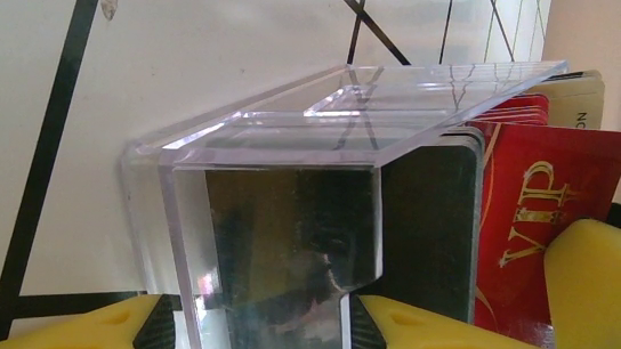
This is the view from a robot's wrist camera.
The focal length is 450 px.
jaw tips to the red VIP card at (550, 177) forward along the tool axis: 27 mm
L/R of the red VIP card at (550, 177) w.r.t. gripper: Right
